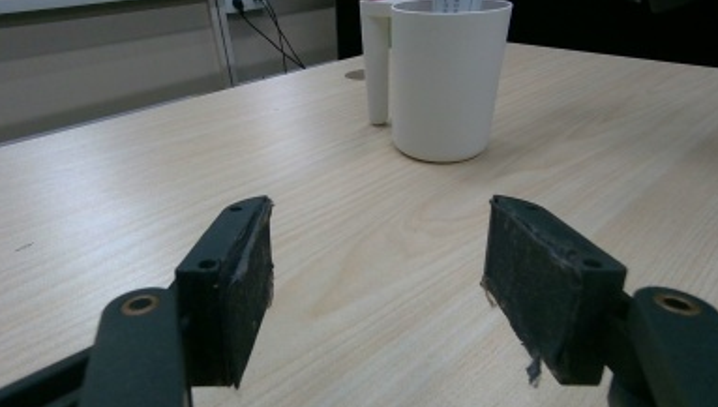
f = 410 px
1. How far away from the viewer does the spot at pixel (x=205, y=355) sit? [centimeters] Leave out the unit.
7.2
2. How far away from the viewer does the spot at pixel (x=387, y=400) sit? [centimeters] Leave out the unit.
14.1
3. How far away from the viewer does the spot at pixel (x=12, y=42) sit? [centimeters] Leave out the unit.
109.1
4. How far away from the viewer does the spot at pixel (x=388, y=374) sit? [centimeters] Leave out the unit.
14.9
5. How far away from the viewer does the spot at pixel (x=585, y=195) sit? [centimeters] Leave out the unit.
24.2
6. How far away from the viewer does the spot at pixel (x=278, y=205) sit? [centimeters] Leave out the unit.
24.9
